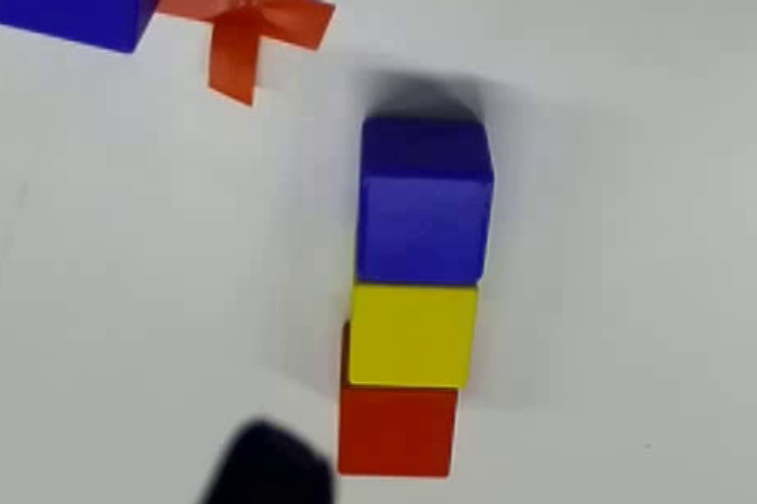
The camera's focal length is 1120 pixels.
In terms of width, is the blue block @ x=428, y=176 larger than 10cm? No
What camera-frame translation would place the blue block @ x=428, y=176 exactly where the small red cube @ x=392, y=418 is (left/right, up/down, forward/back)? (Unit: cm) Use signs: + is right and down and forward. -1.5, 9.0, 6.8
